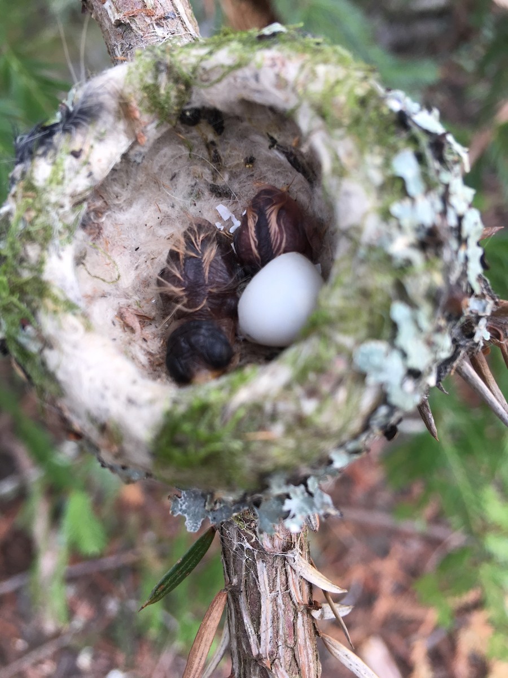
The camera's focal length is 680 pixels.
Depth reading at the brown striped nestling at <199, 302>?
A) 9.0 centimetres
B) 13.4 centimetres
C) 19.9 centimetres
A)

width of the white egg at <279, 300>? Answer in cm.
0.8 centimetres

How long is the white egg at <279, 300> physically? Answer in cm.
1.2 centimetres

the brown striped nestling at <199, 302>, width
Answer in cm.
1.0 centimetres

